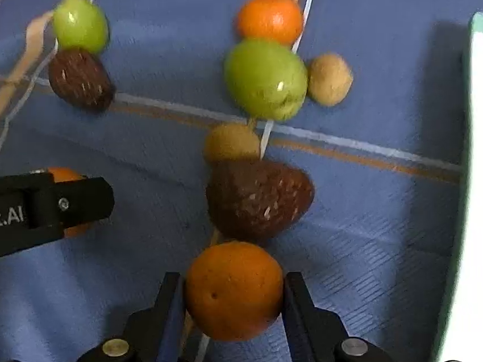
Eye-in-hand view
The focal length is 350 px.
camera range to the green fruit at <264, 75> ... 5.9 in.
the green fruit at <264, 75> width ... 1.6 in.
